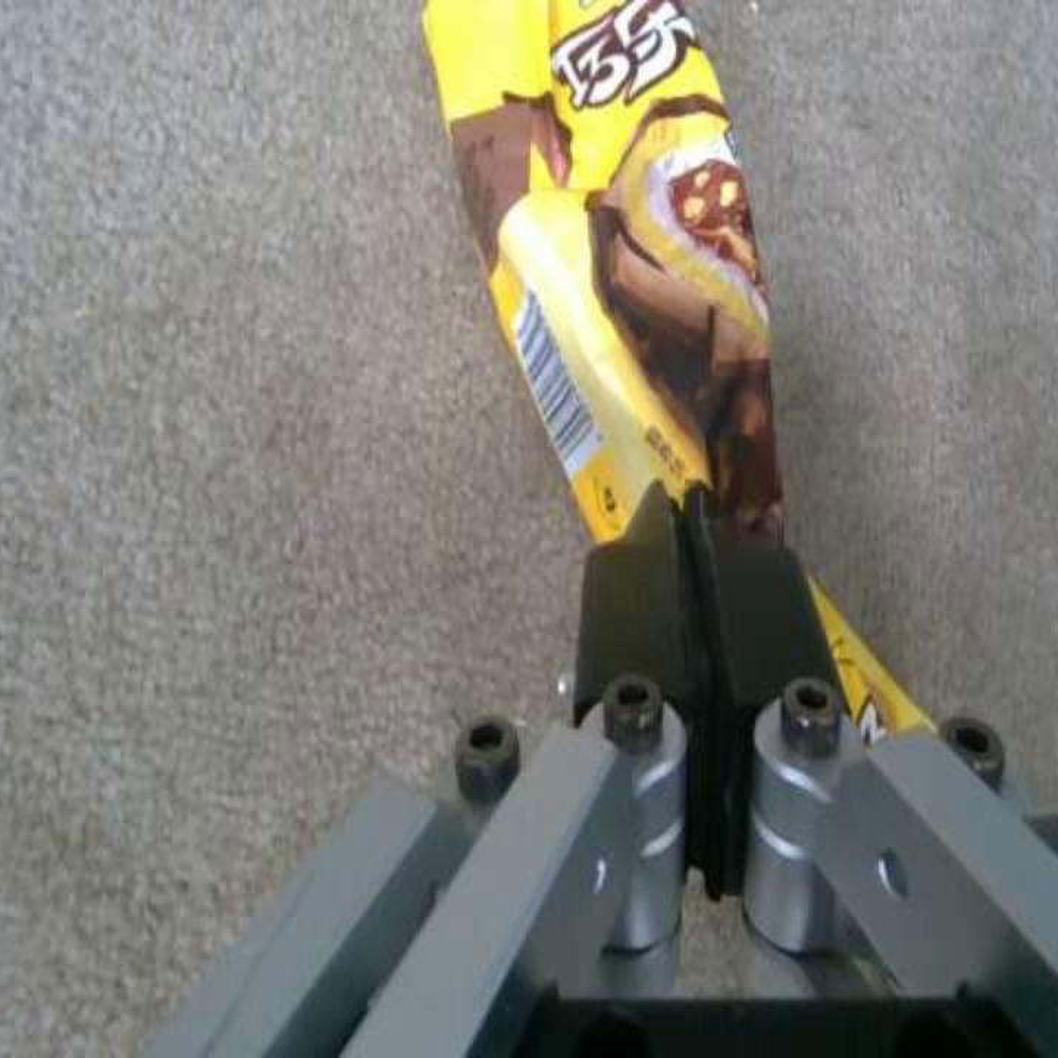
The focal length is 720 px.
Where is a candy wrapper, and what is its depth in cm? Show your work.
Location: (607, 200)
Edge pixels: (491, 294), (754, 233)
Size in the image = √((754 - 491)² + (294 - 233)²) = 270 px
Real size ≈ 6.3 cm
Distance from the camera = focal length × real size / size in the image = 720 × 6.3 / 270 = 16.8 cm
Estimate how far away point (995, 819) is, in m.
0.07
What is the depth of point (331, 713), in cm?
17.2
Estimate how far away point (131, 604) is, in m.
0.17
